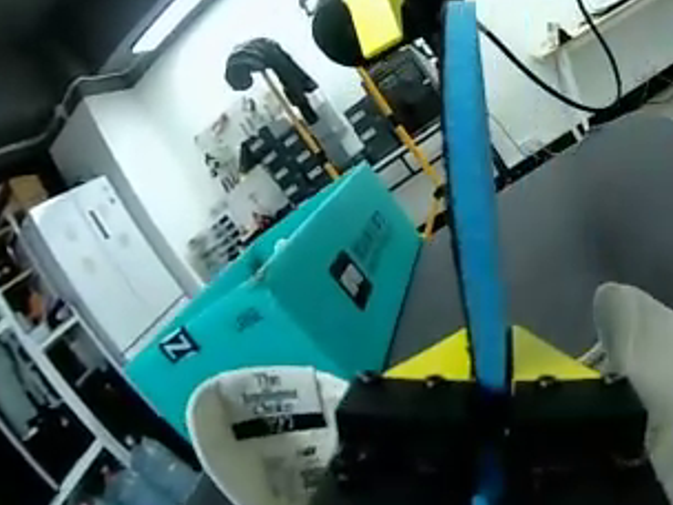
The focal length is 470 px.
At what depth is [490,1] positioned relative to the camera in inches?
101.87

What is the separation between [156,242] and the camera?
3.548 m

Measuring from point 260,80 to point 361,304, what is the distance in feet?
9.971

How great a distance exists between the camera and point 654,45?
93.26 inches

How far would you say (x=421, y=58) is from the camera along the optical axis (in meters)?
2.564

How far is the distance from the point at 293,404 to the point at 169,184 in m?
3.967

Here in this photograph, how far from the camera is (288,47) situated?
321.5 cm

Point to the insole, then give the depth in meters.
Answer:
(472, 200), 0.093 meters

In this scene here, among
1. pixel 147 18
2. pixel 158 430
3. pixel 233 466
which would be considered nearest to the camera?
pixel 233 466

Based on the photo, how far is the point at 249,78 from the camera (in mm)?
2632

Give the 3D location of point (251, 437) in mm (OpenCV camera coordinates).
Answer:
(-37, 72, 173)

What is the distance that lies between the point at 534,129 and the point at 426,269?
2766 mm

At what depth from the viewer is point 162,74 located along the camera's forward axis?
3741 mm

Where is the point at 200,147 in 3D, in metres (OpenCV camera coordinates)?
(-1.196, -0.823, 3.814)

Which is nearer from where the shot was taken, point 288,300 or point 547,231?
point 288,300

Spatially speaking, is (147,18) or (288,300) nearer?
(288,300)

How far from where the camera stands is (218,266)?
3.758 meters

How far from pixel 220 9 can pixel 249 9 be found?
28.8 cm
